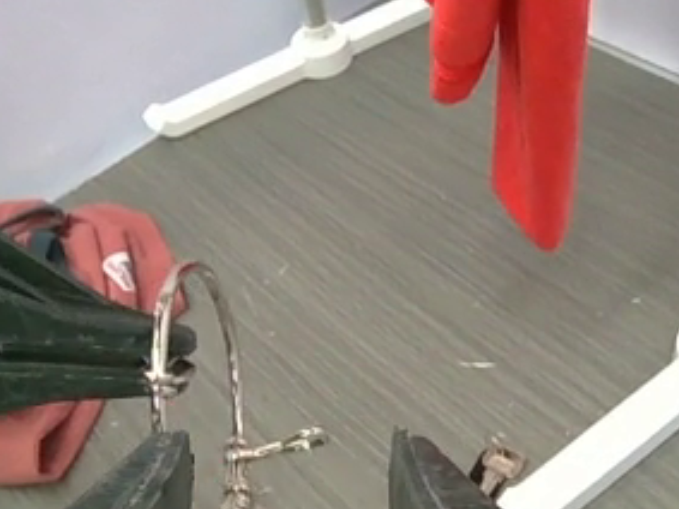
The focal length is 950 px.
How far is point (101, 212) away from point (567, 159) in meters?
0.447

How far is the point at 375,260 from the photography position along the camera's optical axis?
0.750m

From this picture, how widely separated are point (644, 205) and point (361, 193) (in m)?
0.227

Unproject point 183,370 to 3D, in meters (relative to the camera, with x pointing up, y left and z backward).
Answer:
(-0.032, 0.043, -0.258)

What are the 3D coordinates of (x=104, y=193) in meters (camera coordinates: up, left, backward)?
(0.056, 0.218, -0.875)

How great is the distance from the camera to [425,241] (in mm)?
754

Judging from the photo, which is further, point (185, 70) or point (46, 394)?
point (185, 70)

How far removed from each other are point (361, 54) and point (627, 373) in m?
0.454

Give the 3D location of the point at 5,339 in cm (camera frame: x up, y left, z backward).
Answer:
(-2.1, 8.1, -22.4)

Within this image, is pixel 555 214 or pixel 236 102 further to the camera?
pixel 236 102

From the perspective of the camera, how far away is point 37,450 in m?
0.639

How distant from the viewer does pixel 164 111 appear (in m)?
0.903

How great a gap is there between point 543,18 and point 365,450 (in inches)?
12.23

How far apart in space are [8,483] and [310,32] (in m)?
0.507

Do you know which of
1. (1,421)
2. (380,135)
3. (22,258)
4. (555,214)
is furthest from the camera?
(380,135)

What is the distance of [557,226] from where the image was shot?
555mm

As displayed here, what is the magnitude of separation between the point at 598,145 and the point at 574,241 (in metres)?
0.114

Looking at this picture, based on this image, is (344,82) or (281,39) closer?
(344,82)

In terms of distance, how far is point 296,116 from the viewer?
0.902 m

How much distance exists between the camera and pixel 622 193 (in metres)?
0.754

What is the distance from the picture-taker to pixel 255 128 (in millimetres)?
900

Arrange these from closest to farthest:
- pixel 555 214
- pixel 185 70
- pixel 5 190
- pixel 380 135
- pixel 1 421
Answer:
pixel 555 214, pixel 1 421, pixel 380 135, pixel 5 190, pixel 185 70

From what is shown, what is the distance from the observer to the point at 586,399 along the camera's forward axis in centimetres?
62.5
